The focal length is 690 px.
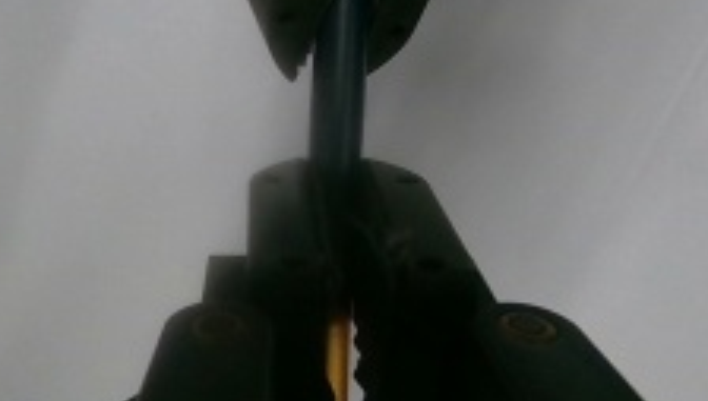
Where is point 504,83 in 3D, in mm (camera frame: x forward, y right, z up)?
(255, 53, 42)

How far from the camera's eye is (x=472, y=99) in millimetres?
254

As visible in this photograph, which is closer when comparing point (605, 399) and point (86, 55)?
point (605, 399)

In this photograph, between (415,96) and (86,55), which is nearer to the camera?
(86,55)

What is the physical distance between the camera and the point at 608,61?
0.263 metres

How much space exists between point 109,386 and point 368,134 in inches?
5.39

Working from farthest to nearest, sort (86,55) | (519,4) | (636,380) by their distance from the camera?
1. (636,380)
2. (519,4)
3. (86,55)

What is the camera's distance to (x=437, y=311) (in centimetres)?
7.6

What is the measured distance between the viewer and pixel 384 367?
79 millimetres

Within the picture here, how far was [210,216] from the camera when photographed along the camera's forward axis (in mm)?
243

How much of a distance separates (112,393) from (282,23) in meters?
0.198

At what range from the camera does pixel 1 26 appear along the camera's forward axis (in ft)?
0.673

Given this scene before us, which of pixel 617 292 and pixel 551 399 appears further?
pixel 617 292

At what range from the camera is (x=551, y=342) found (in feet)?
0.237

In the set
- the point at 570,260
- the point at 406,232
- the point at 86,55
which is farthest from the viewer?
the point at 570,260

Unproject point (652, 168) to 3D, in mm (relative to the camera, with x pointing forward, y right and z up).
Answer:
(282, 114, 12)

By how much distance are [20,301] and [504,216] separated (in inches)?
7.21

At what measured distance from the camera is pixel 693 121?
0.919 feet

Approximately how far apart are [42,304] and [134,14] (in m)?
0.109

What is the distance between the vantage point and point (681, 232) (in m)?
0.296

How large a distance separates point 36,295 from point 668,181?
0.245 m

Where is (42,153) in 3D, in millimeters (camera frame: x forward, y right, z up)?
(221, -105, 16)

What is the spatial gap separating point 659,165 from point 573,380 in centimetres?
23.9
